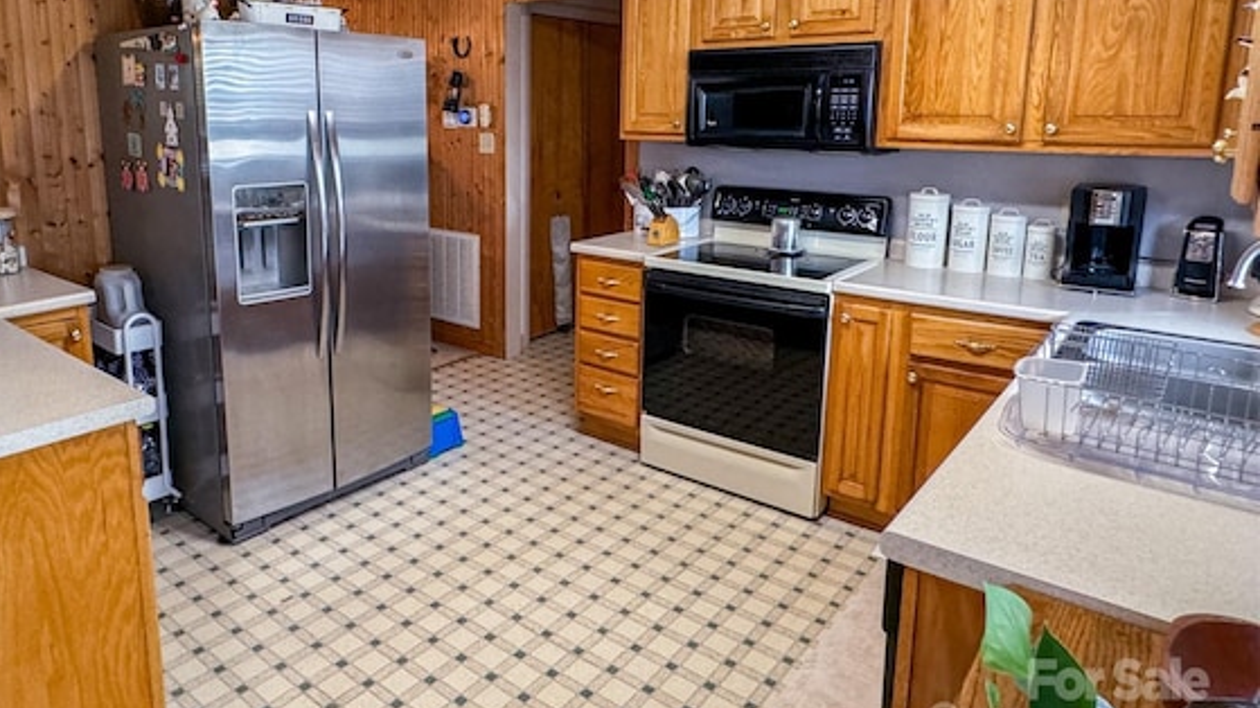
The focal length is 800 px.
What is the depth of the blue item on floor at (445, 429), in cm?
354.7
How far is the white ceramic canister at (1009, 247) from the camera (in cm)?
280.7
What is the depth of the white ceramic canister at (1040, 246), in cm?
276.8
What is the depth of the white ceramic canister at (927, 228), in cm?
297.9
